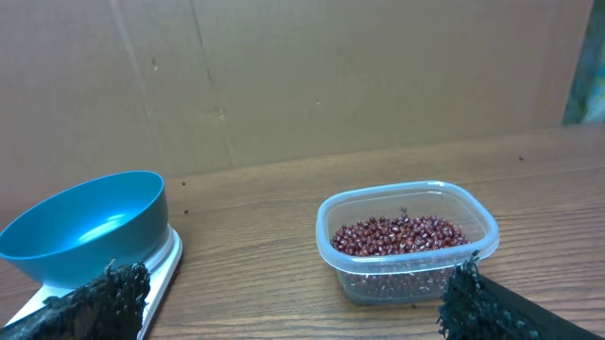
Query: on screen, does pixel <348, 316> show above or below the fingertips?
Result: In the image, pixel <348, 316> is below the fingertips.
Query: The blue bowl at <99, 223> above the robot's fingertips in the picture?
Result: Yes.
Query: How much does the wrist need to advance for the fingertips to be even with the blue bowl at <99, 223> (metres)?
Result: About 0.272 metres, forward only.
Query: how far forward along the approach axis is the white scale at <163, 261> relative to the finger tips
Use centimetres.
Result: About 21.0 centimetres, forward only.
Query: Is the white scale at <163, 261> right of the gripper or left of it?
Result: Left, that's it.
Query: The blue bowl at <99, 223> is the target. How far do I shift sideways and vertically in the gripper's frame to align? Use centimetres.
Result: You'd move 27.4 centimetres left and 16.8 centimetres down.
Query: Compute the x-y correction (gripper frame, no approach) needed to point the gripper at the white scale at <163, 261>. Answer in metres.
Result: You'd move 0.164 metres left and 0.179 metres down.
